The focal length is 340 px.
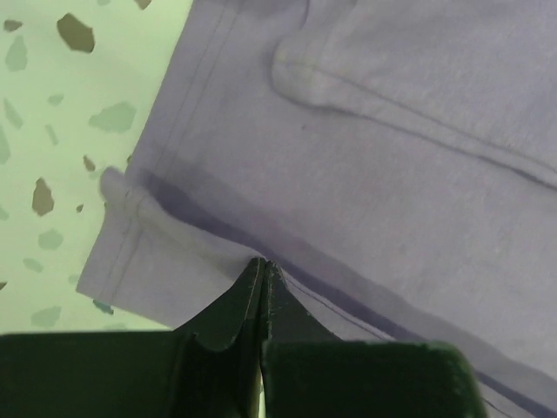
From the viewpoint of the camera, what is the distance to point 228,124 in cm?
16.9

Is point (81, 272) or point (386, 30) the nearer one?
point (386, 30)

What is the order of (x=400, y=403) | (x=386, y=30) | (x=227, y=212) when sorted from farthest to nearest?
(x=227, y=212)
(x=386, y=30)
(x=400, y=403)

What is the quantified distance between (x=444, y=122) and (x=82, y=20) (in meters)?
0.18

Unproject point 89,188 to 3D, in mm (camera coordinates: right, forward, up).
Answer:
(-104, 180, 12)

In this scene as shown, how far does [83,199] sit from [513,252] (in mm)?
234

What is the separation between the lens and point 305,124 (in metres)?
0.17

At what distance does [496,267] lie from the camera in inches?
7.26

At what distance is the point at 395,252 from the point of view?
18.4cm

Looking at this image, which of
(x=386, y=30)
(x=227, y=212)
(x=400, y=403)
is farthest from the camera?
(x=227, y=212)

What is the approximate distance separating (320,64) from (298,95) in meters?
0.02

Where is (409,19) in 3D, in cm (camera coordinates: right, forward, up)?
(5.7, 15.3, 8.8)

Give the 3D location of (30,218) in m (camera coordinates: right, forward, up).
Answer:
(-0.140, 0.185, -0.004)

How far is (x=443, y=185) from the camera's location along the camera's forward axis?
6.81 inches

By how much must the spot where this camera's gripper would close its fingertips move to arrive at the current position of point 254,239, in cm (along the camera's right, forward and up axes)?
(-0.8, 3.6, 0.9)

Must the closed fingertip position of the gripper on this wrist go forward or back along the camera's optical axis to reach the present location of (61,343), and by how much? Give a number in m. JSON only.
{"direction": "back", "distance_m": 0.115}

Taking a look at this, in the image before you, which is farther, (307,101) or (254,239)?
(254,239)

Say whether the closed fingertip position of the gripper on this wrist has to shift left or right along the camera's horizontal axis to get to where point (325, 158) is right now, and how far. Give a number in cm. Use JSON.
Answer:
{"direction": "right", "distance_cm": 2.9}

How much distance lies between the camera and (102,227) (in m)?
0.19

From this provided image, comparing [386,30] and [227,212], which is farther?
[227,212]

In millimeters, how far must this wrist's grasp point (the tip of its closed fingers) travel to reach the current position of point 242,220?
41

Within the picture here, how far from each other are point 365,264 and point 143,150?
0.13 m

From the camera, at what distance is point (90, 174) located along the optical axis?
7.00 inches

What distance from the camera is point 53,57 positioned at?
16.3 cm

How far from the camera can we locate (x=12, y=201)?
183mm

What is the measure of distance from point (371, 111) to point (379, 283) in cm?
9.2
